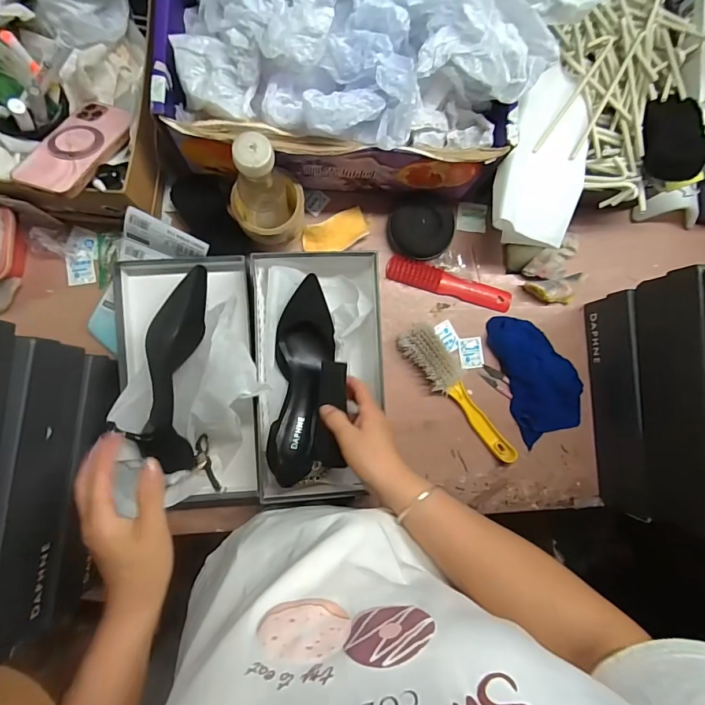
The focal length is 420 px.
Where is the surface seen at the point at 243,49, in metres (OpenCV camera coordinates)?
(-0.107, -0.298, 0.413)

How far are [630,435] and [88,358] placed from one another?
681 mm

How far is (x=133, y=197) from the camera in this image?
0.49 m

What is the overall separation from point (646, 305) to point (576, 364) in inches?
5.29

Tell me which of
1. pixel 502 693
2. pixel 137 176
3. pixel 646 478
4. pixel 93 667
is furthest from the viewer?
pixel 646 478

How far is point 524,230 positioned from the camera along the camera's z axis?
529 millimetres

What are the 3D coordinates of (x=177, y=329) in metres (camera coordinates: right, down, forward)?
(-0.200, -0.026, 0.478)

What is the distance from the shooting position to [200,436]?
0.54m

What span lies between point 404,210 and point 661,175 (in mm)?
323

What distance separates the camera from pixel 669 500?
51.8cm

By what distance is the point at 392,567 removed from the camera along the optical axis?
1.145ft

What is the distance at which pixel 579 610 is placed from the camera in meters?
0.31

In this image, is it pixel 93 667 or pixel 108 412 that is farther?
pixel 108 412

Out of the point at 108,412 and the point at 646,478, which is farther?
the point at 646,478

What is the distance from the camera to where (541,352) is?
1.960 feet

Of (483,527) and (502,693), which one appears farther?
(483,527)

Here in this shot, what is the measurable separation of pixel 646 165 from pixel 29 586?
841mm

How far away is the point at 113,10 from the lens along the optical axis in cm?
49.3

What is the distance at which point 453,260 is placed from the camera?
619mm

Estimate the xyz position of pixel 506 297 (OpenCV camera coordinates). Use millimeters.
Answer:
(227, -80, 618)

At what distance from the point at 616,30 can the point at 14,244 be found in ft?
2.64

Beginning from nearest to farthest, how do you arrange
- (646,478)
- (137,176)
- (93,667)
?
(93,667)
(137,176)
(646,478)

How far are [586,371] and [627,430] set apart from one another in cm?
10.1
